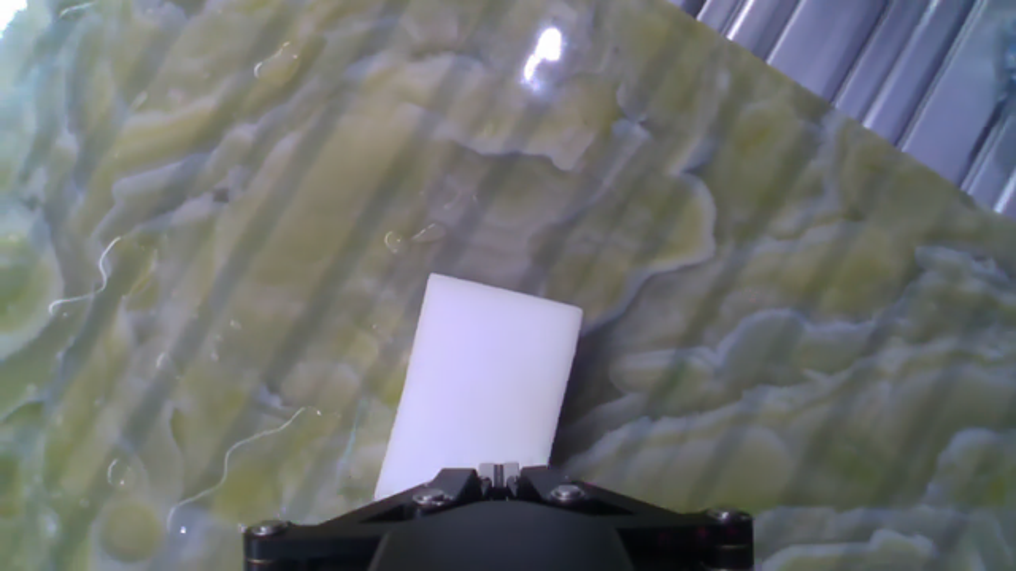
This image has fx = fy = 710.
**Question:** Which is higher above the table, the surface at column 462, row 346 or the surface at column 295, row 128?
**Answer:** the surface at column 462, row 346

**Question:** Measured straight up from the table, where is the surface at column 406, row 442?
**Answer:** 2.7 centimeters

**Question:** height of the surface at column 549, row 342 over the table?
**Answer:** 2.8 centimeters

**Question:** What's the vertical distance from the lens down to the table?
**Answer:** 32.2 centimeters

